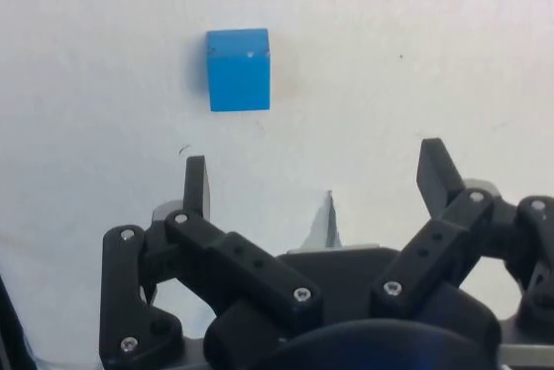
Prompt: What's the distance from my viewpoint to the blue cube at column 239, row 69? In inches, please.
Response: 18.9 in

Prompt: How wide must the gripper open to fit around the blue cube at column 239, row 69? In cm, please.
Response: 5.0 cm

